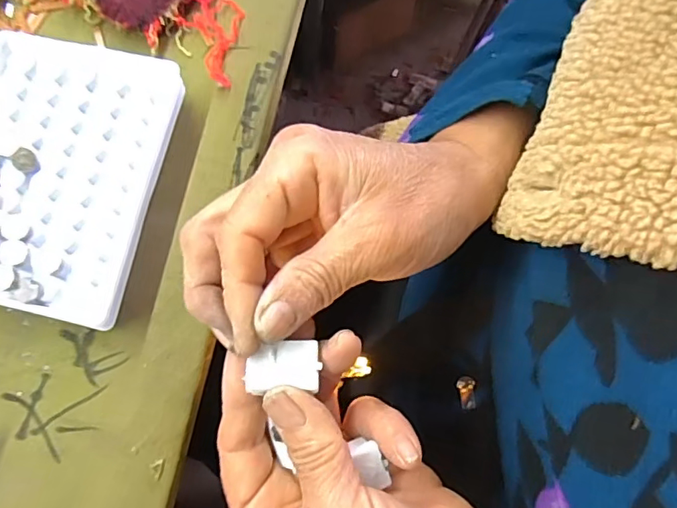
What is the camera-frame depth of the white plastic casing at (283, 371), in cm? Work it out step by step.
Edge pixels: (245, 366), (322, 366)
True span across the view ≈ 2.9 cm
Apparent span = 322 - 245 = 77 px
Focal length ≈ 530 px
Distance = focal length · true span / apparent span = 530 · 2.9 / 77 = 20.0 cm
